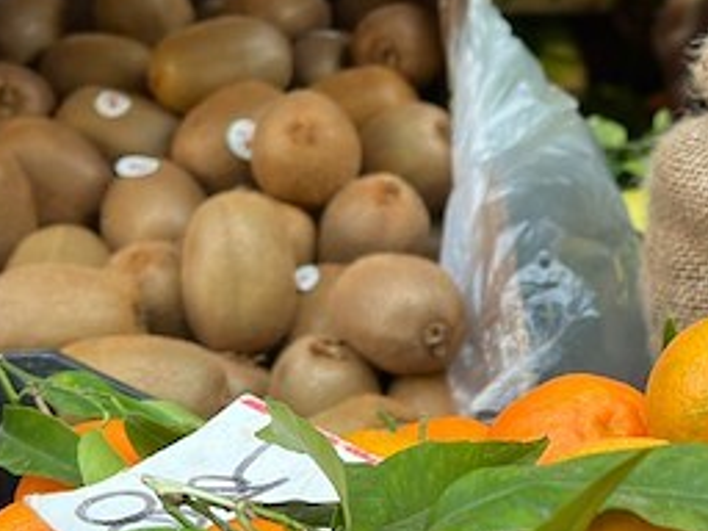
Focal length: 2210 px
the small white price tag @ [200, 471] distance to camera = 22.9 inches
